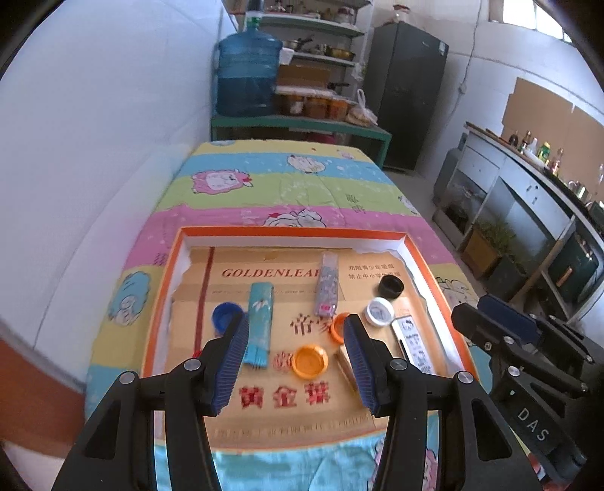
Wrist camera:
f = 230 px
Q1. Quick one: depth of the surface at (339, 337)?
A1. 20.7 centimeters.

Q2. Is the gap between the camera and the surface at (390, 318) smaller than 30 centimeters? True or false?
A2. True.

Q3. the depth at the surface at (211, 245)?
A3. 27.8 centimeters.

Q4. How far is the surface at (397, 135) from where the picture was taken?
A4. 179.3 centimeters.

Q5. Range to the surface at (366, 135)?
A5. 93.1 centimeters.

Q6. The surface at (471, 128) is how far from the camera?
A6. 93.1 centimeters.

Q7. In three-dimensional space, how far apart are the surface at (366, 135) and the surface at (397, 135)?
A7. 119.2 centimeters.

